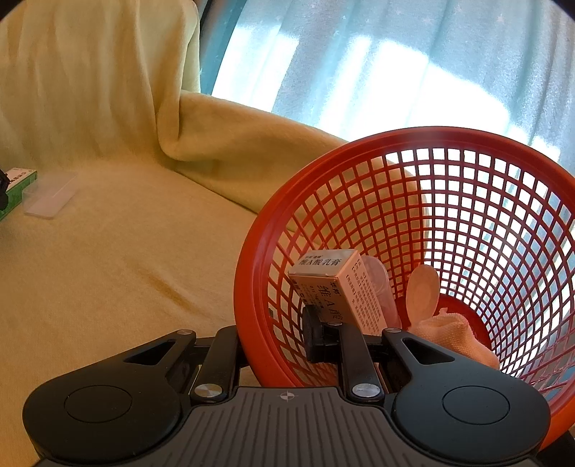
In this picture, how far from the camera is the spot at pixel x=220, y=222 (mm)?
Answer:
About 413 millimeters from the camera.
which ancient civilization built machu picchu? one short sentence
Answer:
machu picchu was built by the inca in the 15th century.
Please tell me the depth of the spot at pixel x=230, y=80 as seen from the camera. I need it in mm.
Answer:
545 millimeters from the camera.
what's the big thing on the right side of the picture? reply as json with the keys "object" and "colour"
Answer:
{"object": "plastic mesh basket", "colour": "red"}
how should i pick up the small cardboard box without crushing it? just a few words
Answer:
grip its sides gently
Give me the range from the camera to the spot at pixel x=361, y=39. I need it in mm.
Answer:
It's about 436 millimeters away.
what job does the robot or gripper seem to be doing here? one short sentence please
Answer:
it seems to be putting small items into a basket or taking them out.
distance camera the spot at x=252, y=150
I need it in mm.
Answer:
Depth: 440 millimeters.
